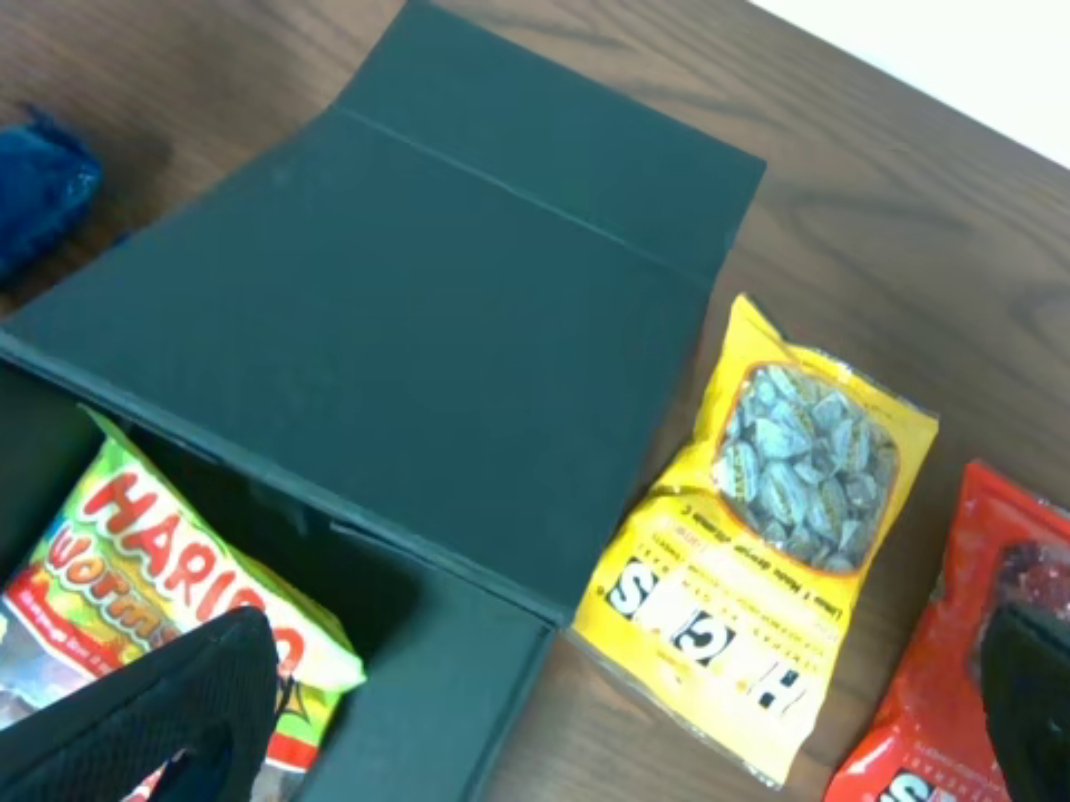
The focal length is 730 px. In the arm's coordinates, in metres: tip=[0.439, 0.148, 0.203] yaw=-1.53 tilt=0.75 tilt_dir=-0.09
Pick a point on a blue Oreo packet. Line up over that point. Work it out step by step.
Blue Oreo packet: at (3, 197)
Going straight down, the gripper lands at: (556, 639)
Offset right in the image ≈ -0.223 m
Offset up in the image ≈ 0.162 m
Image right, in the arm's axes = (cos(yaw), sin(yaw)) = (cos(-1.53), sin(-1.53)) = (0.041, -0.999)
Image up, in the arm's axes = (-sin(yaw), cos(yaw)) = (0.999, 0.041)
Move = offset right × image right + offset up × image up = -0.223 × (0.041, -0.999) + 0.162 × (0.999, 0.041) = (0.153, 0.229) m
Goal = tip + move = (0.439, 0.148) + (0.153, 0.229) = (0.592, 0.377) m
Length of the move = √(0.153² + 0.229²) = 0.275 m
Already lined up (within 0.02 m)? 0.275 ≥ 0.02, so no
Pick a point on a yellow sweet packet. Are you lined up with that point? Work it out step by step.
Yellow sweet packet: at (725, 587)
Going straight down, the gripper lands at: (556, 639)
Offset right in the image ≈ 0.064 m
Offset up in the image ≈ 0.019 m
Image right, in the arm's axes = (cos(yaw), sin(yaw)) = (cos(-1.53), sin(-1.53)) = (0.041, -0.999)
Image up, in the arm's axes = (-sin(yaw), cos(yaw)) = (0.999, 0.041)
Move = offset right × image right + offset up × image up = 0.064 × (0.041, -0.999) + 0.019 × (0.999, 0.041) = (0.022, -0.063) m
Goal = tip + move = (0.439, 0.148) + (0.022, -0.063) = (0.461, 0.085) m
Length of the move = √(0.022² + (-0.063)²) = 0.067 m
Lined up (within 0.02 m)? 0.067 ≥ 0.02, so no
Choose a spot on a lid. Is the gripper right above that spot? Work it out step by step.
Lid: at (393, 326)
Going straight down, the gripper lands at: (556, 639)
Offset right in the image ≈ -0.066 m
Offset up in the image ≈ 0.111 m
Image right, in the arm's axes = (cos(yaw), sin(yaw)) = (cos(-1.53), sin(-1.53)) = (0.041, -0.999)
Image up, in the arm's axes = (-sin(yaw), cos(yaw)) = (0.999, 0.041)
Move = offset right × image right + offset up × image up = -0.066 × (0.041, -0.999) + 0.111 × (0.999, 0.041) = (0.108, 0.070) m
Goal = tip + move = (0.439, 0.148) + (0.108, 0.070) = (0.547, 0.218) m
Length of the move = √(0.108² + 0.070²) = 0.129 m
Lined up (within 0.02 m)? 0.129 ≥ 0.02, so no
